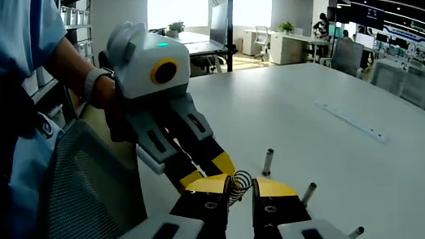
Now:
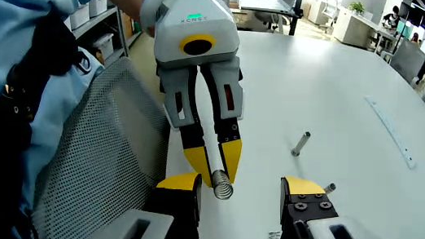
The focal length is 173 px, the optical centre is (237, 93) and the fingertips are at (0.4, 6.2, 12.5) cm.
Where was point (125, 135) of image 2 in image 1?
[99, 200]
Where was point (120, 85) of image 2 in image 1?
[82, 148]
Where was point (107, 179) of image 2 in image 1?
out of view
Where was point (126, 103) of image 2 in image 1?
[92, 166]
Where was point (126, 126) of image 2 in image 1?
[98, 190]
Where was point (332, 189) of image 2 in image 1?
[313, 188]
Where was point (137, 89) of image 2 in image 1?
[99, 151]
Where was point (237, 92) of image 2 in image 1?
[201, 118]
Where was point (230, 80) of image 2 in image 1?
[191, 110]
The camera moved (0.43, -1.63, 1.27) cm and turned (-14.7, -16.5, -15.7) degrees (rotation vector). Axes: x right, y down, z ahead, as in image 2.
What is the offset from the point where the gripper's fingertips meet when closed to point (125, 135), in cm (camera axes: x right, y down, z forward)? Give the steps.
In image 1: (99, 200)
Lens distortion: too large to triangulate
Depth ≈ 24.3 cm
Right of the camera ≈ -19.0 cm
Down from the camera ≈ 7.1 cm
Offset = (right, down, depth) - fingertips = (-19.0, 7.1, 24.3) - (0.4, 6.2, 12.5) = (-19.4, 0.9, 11.8) cm
Is that point where the fingertips would close? no
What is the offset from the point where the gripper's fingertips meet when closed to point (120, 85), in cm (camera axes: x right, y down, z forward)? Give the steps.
In image 1: (82, 148)
Lens distortion: too large to triangulate
Depth ≈ 23.6 cm
Right of the camera ≈ -19.3 cm
Down from the camera ≈ -1.4 cm
Offset = (right, down, depth) - fingertips = (-19.3, -1.4, 23.6) - (0.4, 6.2, 12.5) = (-19.7, -7.6, 11.1) cm
Is that point where the fingertips would close? no
